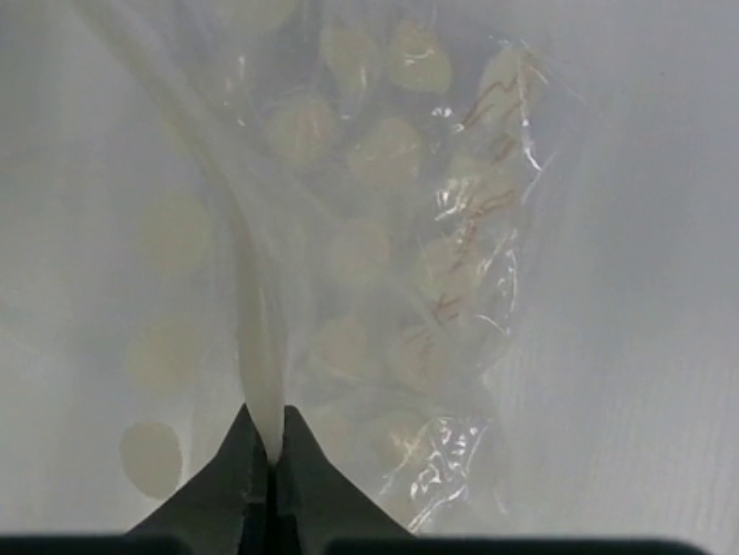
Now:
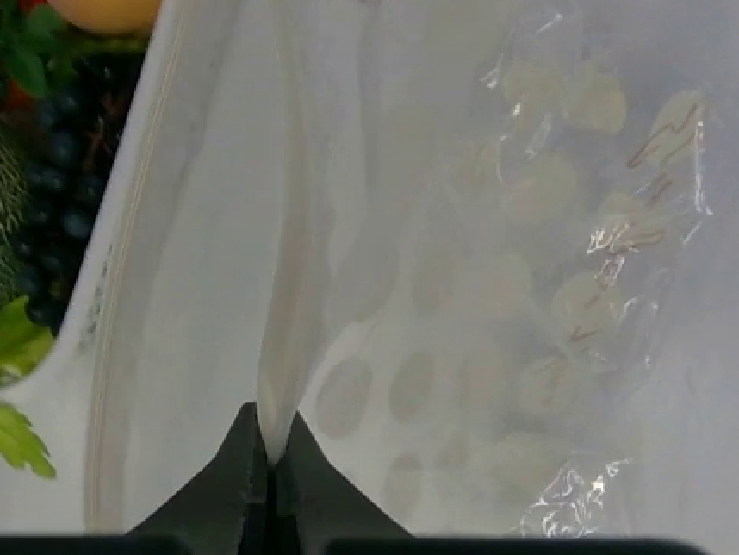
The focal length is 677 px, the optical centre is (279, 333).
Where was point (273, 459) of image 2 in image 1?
on the gripper
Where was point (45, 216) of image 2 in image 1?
out of view
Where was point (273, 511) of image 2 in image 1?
on the gripper
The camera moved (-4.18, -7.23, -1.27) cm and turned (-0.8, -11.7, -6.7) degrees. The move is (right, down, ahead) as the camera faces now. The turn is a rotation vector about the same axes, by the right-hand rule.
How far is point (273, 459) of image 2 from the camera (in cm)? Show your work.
In image 1: it moves with the camera, so can't triangulate
Depth by eye ≈ 10.9 cm
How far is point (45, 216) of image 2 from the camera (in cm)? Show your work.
In image 1: out of view, so can't triangulate
Depth by eye ≈ 33.7 cm
